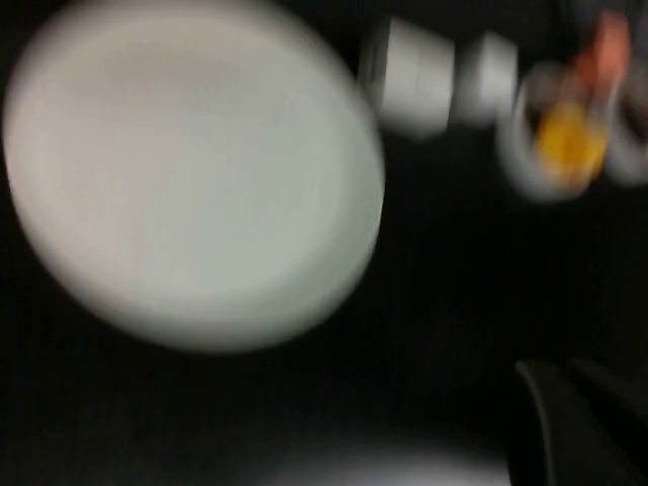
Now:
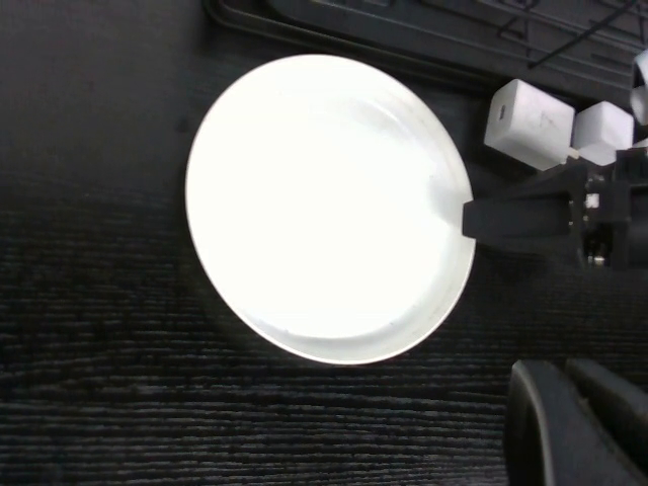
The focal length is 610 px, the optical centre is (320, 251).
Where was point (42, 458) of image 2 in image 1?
out of view
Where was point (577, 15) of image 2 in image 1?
out of view
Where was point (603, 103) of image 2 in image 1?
[486, 37]
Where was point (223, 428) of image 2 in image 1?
out of view
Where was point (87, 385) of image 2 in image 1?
out of view
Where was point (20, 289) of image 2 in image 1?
out of view
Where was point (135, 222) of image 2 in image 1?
out of view
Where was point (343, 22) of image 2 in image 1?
out of view
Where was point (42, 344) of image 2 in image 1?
out of view
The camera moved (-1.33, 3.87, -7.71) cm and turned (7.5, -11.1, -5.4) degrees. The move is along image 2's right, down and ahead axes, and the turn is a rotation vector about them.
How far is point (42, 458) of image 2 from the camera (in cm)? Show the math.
In image 1: out of view, so can't triangulate
Depth by eye ≈ 29.9 cm
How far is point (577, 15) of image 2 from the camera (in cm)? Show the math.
In image 1: out of view, so can't triangulate
Depth by eye ≈ 52.0 cm
